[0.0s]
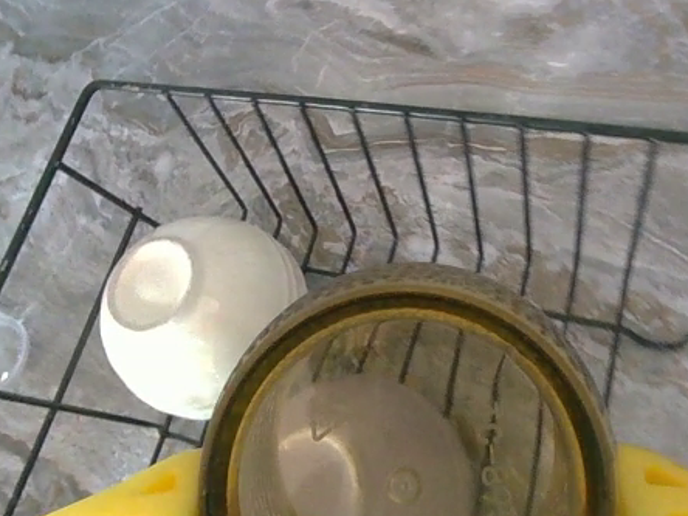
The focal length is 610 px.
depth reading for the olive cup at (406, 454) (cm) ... 25
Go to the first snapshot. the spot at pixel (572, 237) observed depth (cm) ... 33
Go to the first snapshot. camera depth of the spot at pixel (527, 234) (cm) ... 34
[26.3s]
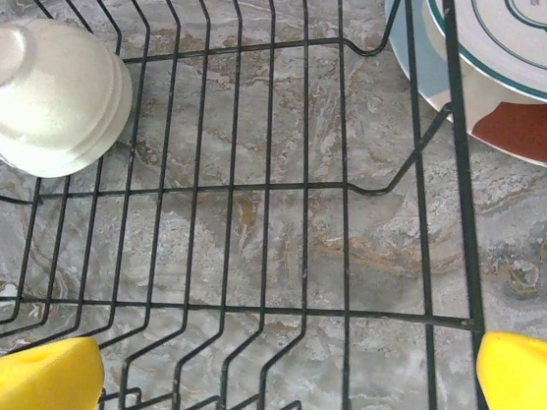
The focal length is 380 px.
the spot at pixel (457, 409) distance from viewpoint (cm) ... 22
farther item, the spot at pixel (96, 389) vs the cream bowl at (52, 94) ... cream bowl at (52, 94)
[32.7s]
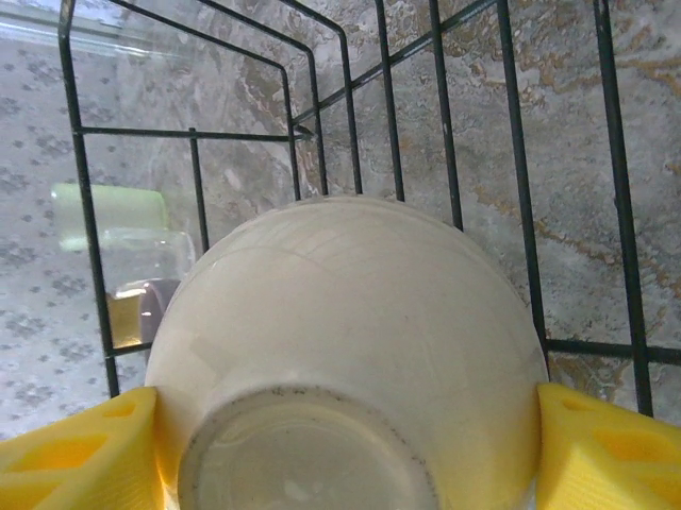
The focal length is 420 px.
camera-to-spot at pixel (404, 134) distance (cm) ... 19
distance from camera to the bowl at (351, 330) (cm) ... 8
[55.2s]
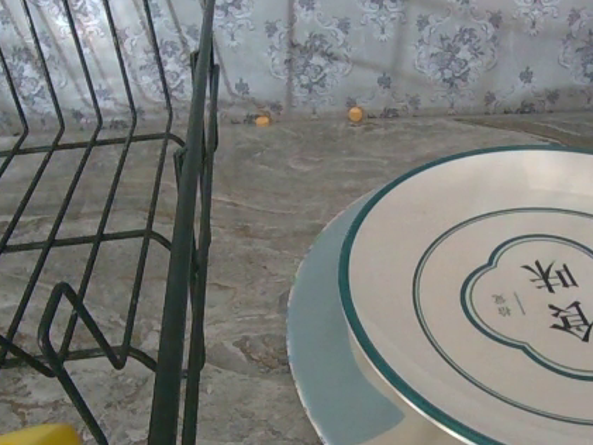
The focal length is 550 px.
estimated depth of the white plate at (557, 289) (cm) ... 24
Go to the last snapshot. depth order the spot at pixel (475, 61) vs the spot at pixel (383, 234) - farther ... spot at pixel (475, 61)
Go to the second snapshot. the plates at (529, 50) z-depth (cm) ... 24
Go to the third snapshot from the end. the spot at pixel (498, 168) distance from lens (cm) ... 25
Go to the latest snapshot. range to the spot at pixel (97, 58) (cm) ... 45
